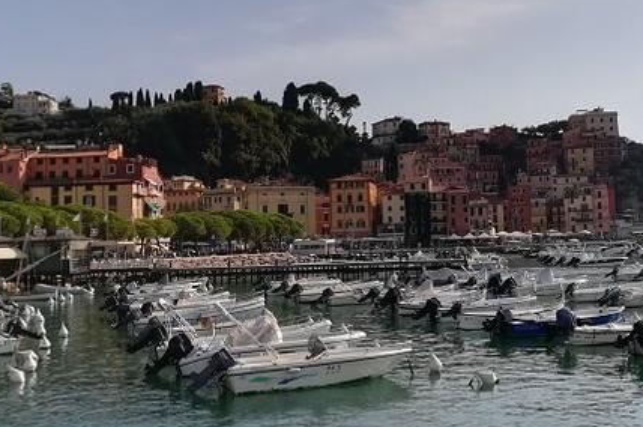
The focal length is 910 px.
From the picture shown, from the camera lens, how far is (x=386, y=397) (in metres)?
24.2

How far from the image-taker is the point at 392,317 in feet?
150

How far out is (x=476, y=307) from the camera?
1584 inches

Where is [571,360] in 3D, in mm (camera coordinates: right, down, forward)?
(8464, 4970, 30104)

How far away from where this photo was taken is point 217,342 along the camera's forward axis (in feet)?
92.7

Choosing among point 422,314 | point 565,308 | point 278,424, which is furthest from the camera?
point 422,314

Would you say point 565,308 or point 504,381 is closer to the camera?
point 504,381

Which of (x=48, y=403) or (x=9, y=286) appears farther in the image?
(x=9, y=286)

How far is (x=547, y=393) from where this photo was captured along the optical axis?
2419cm

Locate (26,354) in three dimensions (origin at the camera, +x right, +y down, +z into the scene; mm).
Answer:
(-9605, 4602, 30559)

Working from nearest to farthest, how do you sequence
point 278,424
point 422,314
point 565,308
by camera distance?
1. point 278,424
2. point 565,308
3. point 422,314

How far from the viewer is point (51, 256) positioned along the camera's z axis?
7227 cm

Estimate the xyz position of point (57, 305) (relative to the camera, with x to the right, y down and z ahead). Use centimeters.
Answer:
(-1591, 562, 5653)

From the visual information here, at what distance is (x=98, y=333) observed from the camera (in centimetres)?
4236

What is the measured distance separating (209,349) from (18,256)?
49174 millimetres

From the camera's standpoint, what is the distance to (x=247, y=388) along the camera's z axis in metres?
24.8

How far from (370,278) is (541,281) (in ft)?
78.0

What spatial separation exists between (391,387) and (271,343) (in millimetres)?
3871

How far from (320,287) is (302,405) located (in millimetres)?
31728

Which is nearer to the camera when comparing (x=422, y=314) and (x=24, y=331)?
(x=24, y=331)

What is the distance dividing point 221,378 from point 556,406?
29.8 ft

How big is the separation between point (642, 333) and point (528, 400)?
8.07 meters

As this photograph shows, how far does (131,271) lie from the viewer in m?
74.2
